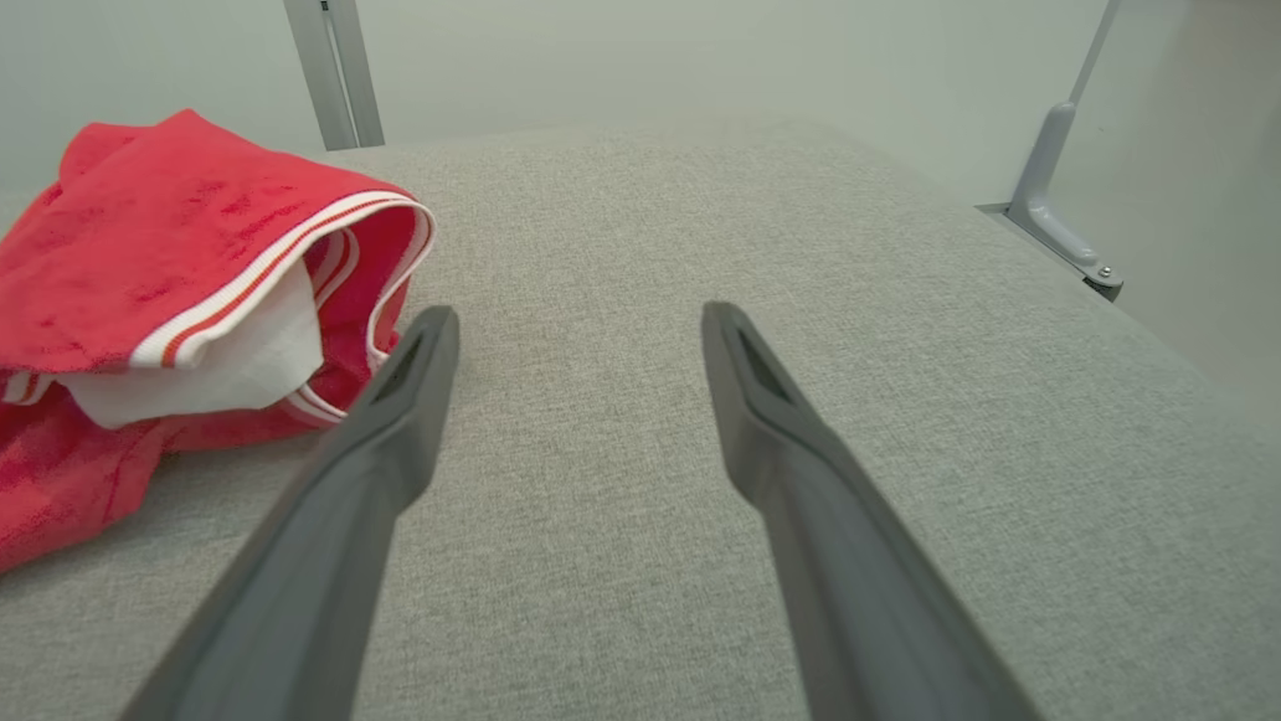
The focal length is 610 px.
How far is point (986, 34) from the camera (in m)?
0.79
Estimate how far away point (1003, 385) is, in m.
0.25
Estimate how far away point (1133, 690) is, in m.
0.16
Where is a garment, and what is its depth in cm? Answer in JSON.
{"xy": [179, 298], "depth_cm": 16.6}
